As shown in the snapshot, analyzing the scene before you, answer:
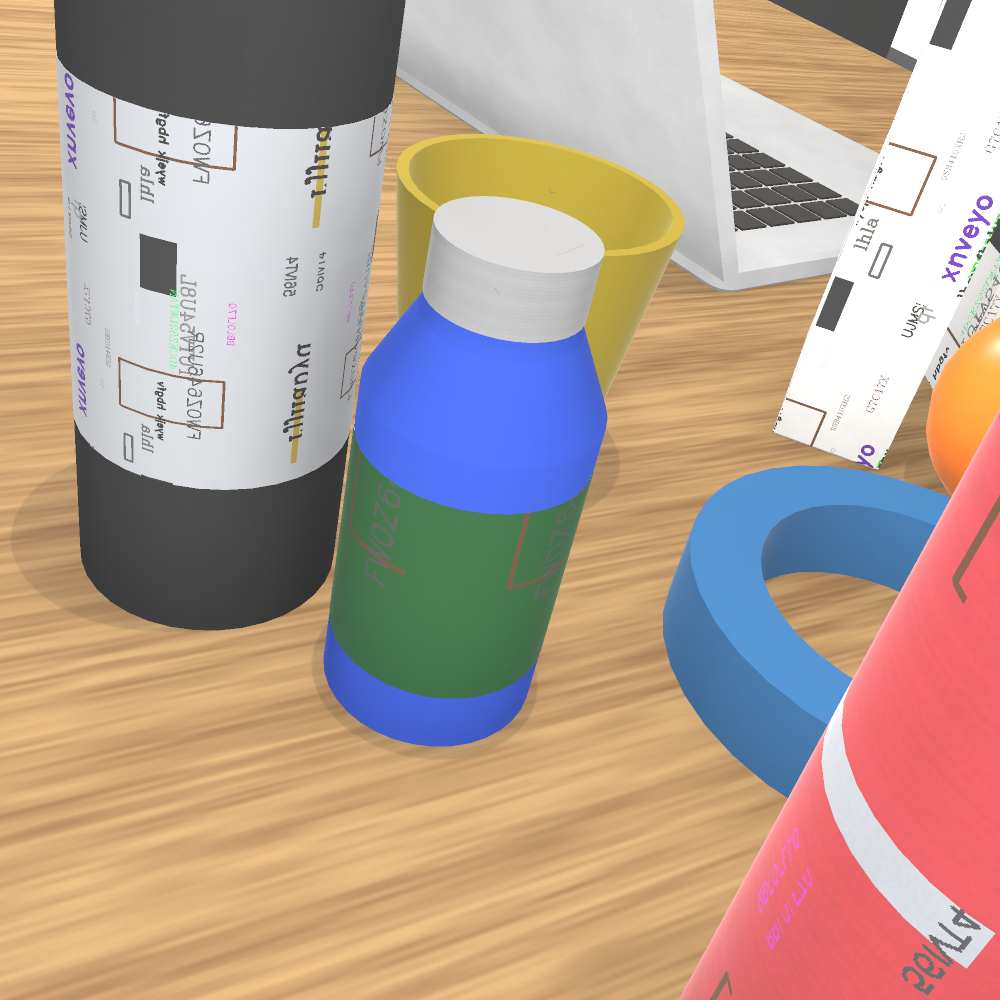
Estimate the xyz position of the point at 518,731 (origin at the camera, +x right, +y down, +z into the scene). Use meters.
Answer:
(0.004, 0.051, 0.241)

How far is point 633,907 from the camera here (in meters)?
0.211

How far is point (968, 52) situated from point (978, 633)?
23.4 centimetres

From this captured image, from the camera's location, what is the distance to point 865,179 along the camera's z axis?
57.1cm

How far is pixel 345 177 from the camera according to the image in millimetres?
197

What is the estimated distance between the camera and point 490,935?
20.1 cm

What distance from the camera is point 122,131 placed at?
0.182 m

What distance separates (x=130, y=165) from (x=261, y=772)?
0.117m

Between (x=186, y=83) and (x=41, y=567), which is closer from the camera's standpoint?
(x=186, y=83)

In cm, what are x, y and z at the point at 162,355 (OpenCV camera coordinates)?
(-6.3, -2.7, 20.5)

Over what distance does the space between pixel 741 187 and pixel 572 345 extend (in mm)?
364

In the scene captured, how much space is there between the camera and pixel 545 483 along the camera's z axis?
0.196m

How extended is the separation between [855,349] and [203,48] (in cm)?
23.2

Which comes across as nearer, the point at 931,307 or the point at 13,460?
the point at 13,460

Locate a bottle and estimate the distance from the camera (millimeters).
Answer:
(467, 476), 191 millimeters

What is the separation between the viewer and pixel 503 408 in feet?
0.617

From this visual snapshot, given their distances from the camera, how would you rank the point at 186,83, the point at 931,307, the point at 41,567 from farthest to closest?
1. the point at 931,307
2. the point at 41,567
3. the point at 186,83

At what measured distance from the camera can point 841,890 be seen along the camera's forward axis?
5.29 inches
